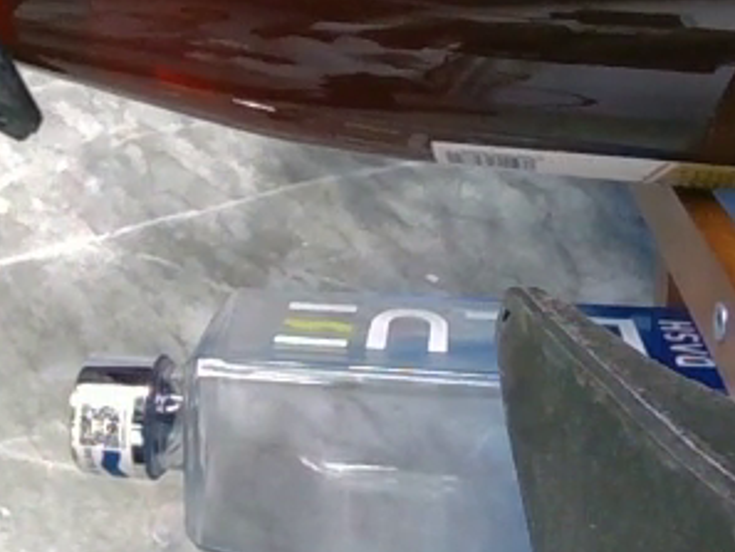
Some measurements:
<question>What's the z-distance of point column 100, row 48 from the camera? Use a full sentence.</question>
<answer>The range from the camera to point column 100, row 48 is 10.4 in.</answer>
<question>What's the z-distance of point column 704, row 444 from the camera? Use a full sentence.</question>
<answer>The range from the camera to point column 704, row 444 is 3.7 in.</answer>
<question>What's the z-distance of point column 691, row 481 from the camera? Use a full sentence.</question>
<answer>The range from the camera to point column 691, row 481 is 3.4 in.</answer>
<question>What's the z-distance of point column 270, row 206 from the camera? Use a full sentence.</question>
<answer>The range from the camera to point column 270, row 206 is 16.1 in.</answer>
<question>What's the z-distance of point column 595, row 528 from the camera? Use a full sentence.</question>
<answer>The range from the camera to point column 595, row 528 is 4.3 in.</answer>
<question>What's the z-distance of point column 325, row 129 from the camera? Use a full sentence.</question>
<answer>The range from the camera to point column 325, row 129 is 10.4 in.</answer>
